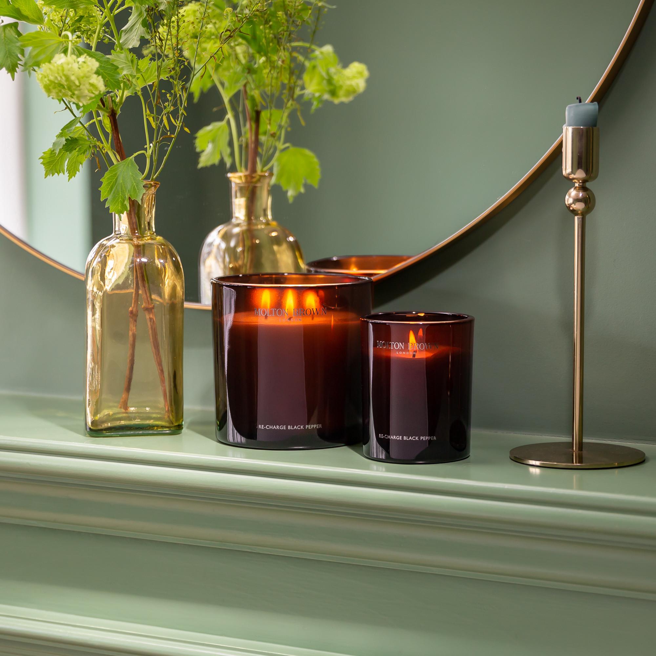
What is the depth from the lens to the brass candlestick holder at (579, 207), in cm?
176.6
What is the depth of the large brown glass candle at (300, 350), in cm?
180.1
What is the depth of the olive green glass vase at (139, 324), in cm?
185.5
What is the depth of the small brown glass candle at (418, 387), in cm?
176.1
